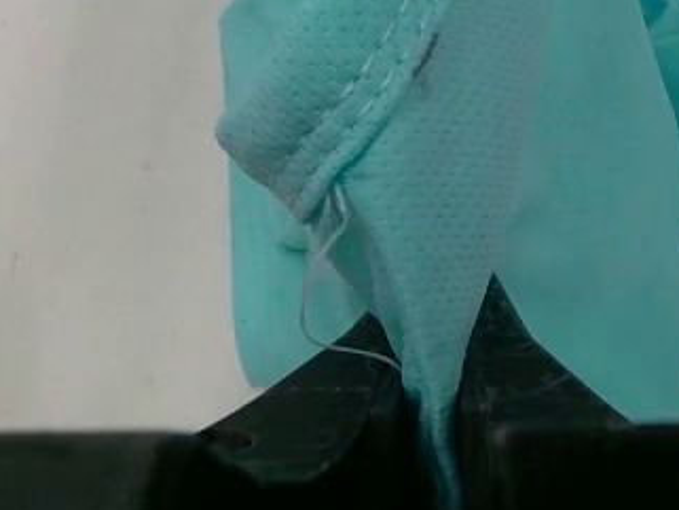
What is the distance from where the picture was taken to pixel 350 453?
70mm

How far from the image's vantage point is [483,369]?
0.095 meters

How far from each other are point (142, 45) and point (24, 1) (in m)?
0.071

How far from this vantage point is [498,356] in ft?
0.321

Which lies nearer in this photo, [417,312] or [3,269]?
[417,312]

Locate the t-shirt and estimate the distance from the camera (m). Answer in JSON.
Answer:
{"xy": [515, 100], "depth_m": 0.101}

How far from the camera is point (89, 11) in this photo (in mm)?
378

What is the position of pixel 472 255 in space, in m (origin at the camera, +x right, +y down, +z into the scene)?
(0.016, 0.000, 0.100)

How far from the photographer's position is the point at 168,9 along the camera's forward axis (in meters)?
0.360

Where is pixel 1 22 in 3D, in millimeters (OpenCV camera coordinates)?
(-154, -107, 401)

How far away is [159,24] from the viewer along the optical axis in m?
0.361

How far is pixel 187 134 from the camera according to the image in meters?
0.356

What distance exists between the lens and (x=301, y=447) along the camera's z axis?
2.91 inches

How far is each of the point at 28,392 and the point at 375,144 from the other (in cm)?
33.8

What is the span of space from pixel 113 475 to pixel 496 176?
0.242 feet

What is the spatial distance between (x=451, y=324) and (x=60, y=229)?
12.43 inches

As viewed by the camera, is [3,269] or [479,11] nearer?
[479,11]

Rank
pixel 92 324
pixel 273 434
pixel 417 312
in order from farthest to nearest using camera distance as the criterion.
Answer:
pixel 92 324
pixel 417 312
pixel 273 434
